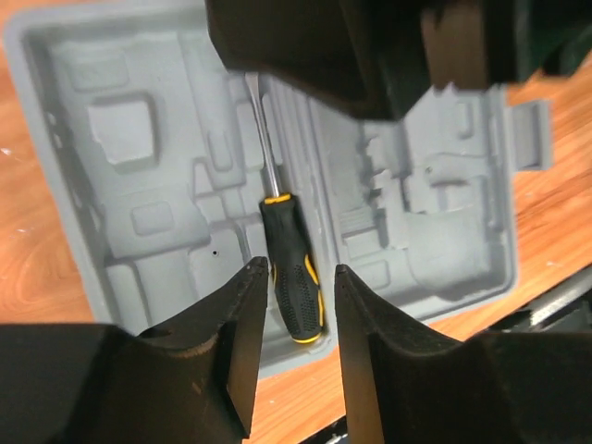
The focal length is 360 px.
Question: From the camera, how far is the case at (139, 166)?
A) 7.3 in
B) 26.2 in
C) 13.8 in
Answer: A

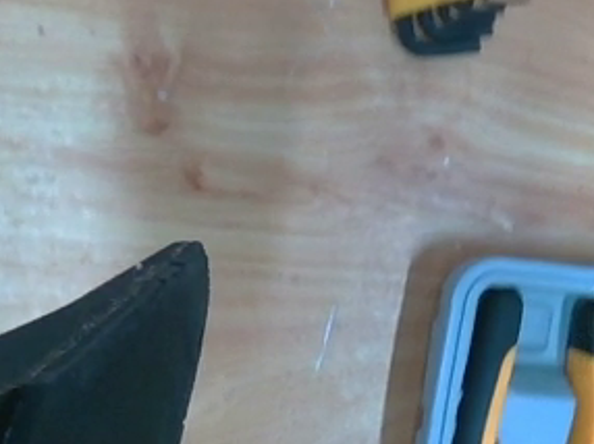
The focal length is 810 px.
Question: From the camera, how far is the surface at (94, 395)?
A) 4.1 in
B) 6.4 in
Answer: A

